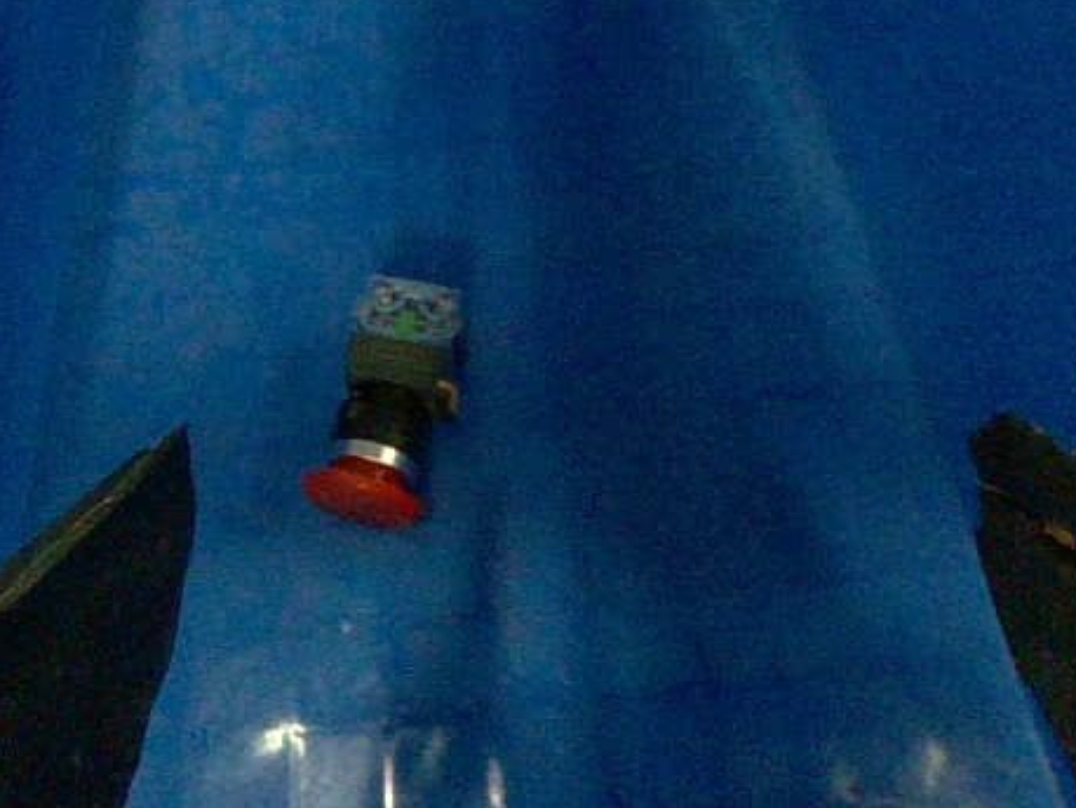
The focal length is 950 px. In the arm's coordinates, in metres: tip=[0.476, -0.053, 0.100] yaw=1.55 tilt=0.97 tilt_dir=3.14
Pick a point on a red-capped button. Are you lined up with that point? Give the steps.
Red-capped button: pixel (381, 433)
Spot straight below the gripper: (553, 626)
Error right in the picture ≈ -0.050 m
Error up in the picture ≈ 0.056 m
Picture right, in the arm's axes = (cos(yaw), sin(yaw)) = (cos(1.55), sin(1.55)) = (0.021, 1.000)
Picture up, in the arm's axes = (-sin(yaw), cos(yaw)) = (-1.000, 0.021)
Move = error right × picture right + error up × picture up = -0.050 × (0.021, 1.000) + 0.056 × (-1.000, 0.021) = (-0.057, -0.049) m
New position = tip + move = (0.476, -0.053) + (-0.057, -0.049) = (0.419, -0.102) m
Distance to move = √((-0.057)² + (-0.049)²) = 0.075 m
Lined up (within 0.02 m)? 0.075 ≥ 0.02, so no
